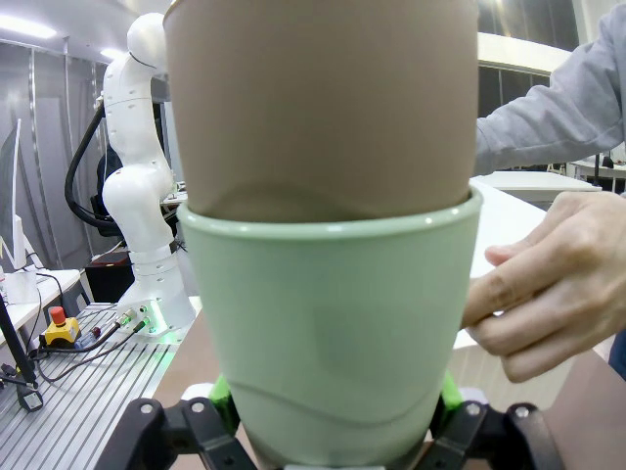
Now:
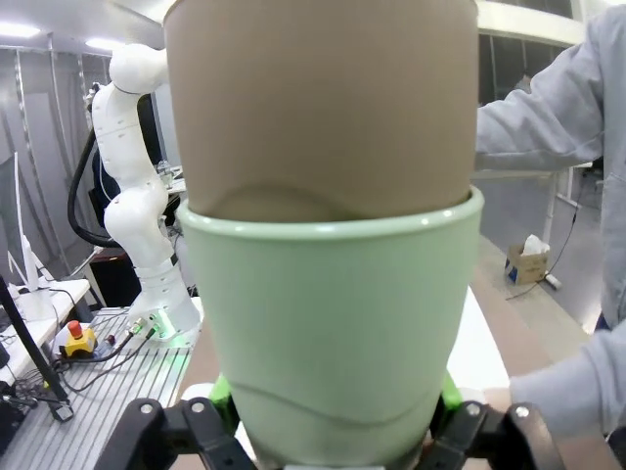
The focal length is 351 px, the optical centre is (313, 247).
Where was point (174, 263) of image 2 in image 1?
[173, 251]
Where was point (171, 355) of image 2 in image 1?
[160, 352]
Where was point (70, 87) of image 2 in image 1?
[82, 95]
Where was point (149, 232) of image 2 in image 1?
[149, 210]
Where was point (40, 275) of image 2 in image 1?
[30, 262]
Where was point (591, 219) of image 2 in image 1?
hidden
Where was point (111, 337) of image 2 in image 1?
[97, 329]
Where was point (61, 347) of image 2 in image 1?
[41, 336]
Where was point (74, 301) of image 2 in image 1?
[62, 288]
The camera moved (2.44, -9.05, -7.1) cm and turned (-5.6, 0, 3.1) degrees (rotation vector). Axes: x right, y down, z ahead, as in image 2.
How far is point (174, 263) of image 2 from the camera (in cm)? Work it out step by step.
Match in image 1: (173, 251)
Lens distortion: too large to triangulate
Depth: about 85.1 cm
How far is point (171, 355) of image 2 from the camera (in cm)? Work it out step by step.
Match in image 1: (160, 352)
Lens distortion: too large to triangulate
Depth: about 80.7 cm
